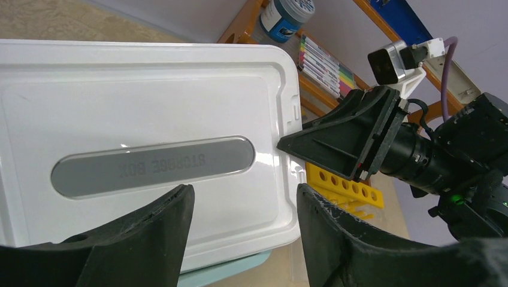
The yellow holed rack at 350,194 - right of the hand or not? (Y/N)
Y.
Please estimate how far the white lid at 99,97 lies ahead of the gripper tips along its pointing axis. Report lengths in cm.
8.8 centimetres more.
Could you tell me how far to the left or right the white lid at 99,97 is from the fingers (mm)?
That's 122 millimetres left.
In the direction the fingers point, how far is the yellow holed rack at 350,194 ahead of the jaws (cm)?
Something like 18.4 centimetres.
